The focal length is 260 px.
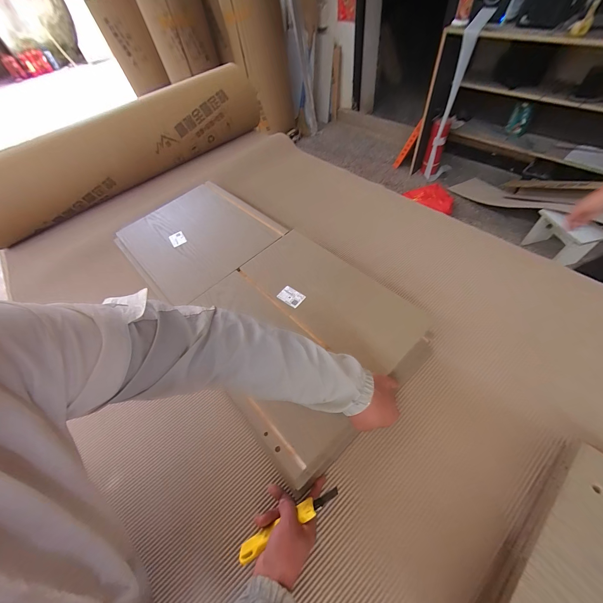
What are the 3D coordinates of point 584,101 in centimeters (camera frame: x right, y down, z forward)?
(153.0, -108.0, 141.8)

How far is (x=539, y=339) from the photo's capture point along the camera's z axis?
58.7 centimetres

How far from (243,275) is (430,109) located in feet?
6.58

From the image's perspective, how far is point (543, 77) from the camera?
1534 mm

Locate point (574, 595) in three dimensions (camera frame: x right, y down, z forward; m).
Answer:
(0.325, 0.349, 0.312)

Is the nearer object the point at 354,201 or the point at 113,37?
the point at 354,201

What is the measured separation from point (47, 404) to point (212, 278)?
1.546ft

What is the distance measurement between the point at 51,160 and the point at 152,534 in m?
1.11

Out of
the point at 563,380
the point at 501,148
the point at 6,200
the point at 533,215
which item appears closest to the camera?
the point at 563,380

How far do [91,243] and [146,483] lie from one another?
94.5 centimetres

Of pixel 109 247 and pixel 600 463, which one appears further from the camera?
pixel 109 247

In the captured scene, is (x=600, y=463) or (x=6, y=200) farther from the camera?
(x=6, y=200)

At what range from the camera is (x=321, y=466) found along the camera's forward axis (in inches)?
18.38

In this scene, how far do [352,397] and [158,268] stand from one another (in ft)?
1.97

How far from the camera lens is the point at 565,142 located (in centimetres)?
163.7

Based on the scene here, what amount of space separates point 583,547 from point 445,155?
247.5 centimetres

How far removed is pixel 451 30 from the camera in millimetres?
1518

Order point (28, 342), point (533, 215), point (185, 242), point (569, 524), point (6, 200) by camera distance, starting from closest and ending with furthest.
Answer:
point (28, 342), point (569, 524), point (185, 242), point (6, 200), point (533, 215)

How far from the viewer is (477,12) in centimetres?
140.7

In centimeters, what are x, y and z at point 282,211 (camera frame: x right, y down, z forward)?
(-9.2, -43.7, 127.8)

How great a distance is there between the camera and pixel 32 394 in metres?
0.21

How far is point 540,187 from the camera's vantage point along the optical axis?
157.8 cm

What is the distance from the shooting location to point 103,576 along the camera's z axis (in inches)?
9.05
